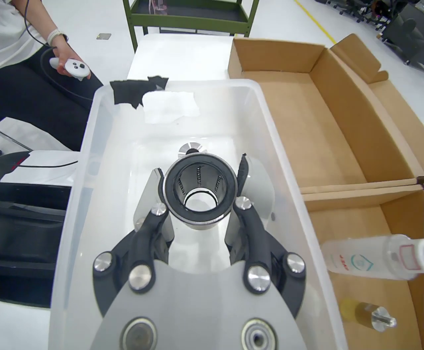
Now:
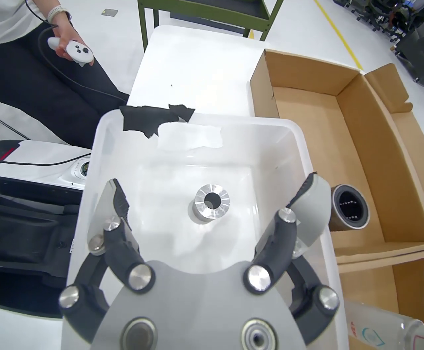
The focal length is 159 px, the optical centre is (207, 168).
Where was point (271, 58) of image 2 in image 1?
[240, 44]
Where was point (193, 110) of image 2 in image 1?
[167, 79]
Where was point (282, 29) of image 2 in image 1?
[266, 31]
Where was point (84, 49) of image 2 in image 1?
[80, 65]
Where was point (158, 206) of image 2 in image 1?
[151, 173]
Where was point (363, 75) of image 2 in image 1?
[328, 48]
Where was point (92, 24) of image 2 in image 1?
[88, 48]
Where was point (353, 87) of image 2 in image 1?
[322, 61]
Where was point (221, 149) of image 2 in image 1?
[201, 119]
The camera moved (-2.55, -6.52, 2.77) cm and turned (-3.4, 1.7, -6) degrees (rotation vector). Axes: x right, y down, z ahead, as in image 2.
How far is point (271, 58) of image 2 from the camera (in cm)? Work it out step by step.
Same point in image 1: (240, 44)
Lens distortion: too large to triangulate
Depth ≈ 26.4 cm
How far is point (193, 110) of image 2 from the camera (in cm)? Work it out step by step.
Same point in image 1: (167, 79)
Lens distortion: small
With the camera's turn undone = (167, 79) rotated by (3.4, -1.7, 6) degrees = (171, 61)
Shift in y = 61 − 110 = -49 px
Pixels from centre = 61 − 168 = -107 px
Depth = (focal length × move down − pixels from centre × move ahead) / shift = (159 × (-6.52) − (-107) × 2.77) / (-49) = (-1036.68 − (-296.39)) / (-49) = -740.29 / (-49) = 15.1 cm
